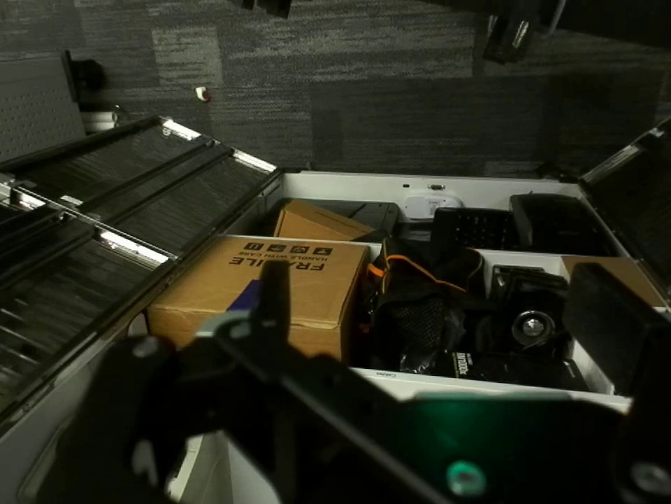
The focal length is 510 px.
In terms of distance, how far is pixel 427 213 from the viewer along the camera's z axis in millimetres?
1394

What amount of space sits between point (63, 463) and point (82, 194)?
1044mm

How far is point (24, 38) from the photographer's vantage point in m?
1.711

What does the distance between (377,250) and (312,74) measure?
0.750 meters

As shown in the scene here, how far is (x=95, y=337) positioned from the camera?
724 millimetres

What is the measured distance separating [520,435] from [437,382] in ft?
1.970

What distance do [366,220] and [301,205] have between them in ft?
0.663

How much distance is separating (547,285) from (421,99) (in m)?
0.838

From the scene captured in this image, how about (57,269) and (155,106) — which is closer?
(57,269)

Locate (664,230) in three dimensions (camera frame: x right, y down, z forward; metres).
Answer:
(0.598, -0.039, 0.932)

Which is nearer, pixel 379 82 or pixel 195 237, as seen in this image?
pixel 195 237

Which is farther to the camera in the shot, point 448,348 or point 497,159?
point 497,159

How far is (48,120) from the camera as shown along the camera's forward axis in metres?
1.539

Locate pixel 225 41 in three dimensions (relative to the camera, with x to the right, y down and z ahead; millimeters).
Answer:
(-336, -643, 1574)

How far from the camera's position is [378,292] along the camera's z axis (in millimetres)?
873

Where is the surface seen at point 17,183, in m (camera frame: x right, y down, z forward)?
(-0.592, -0.128, 0.961)

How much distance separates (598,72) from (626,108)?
0.129 metres

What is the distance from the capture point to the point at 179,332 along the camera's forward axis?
857 mm

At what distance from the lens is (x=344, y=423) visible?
80 mm

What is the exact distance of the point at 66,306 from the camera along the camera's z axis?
2.495 feet

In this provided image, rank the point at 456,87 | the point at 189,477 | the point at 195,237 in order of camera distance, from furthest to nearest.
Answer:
the point at 456,87
the point at 195,237
the point at 189,477

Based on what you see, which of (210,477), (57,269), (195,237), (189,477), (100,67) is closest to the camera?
(189,477)

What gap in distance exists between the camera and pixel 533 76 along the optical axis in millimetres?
1426
